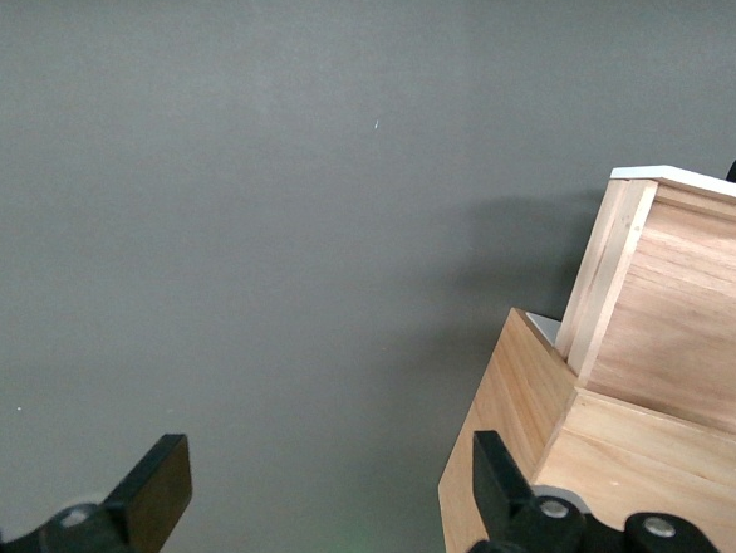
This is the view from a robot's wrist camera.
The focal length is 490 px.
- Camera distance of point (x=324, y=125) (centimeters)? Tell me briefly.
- That's 52.3 cm.
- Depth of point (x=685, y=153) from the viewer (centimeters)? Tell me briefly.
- Roughly 51.0 cm from the viewpoint.
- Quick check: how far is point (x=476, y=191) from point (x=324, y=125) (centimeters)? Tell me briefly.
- My estimate is 17.9 cm.
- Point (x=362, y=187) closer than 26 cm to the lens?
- no
